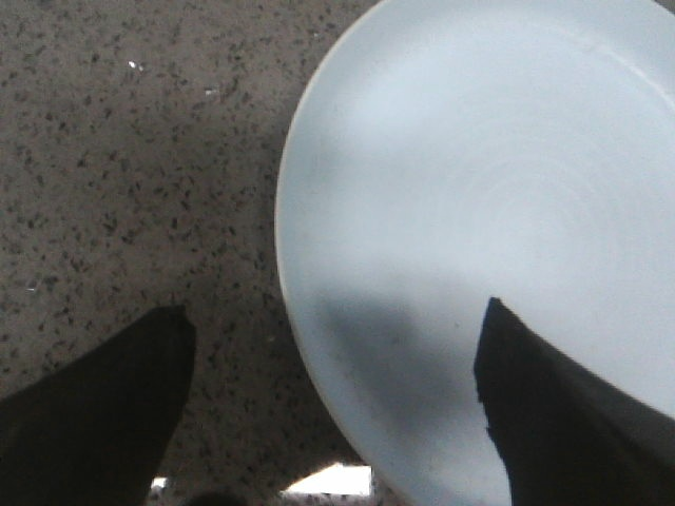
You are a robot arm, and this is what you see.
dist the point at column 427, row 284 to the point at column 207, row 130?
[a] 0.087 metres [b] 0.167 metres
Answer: a
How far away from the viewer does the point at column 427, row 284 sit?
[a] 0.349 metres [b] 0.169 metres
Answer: b
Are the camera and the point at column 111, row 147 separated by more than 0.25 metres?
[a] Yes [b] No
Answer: b
